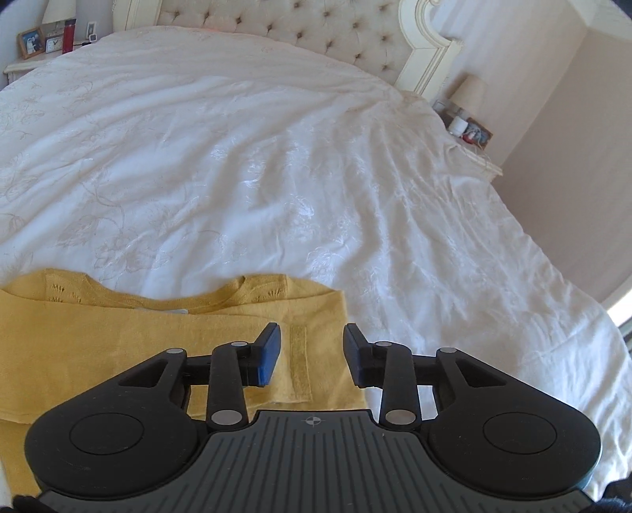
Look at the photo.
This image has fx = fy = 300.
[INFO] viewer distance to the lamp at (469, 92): 54.2 inches
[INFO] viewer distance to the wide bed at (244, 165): 18.7 inches
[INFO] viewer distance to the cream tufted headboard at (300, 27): 43.2 inches
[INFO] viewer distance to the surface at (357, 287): 15.5 inches
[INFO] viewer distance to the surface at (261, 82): 28.4 inches
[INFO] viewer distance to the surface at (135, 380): 3.0 inches
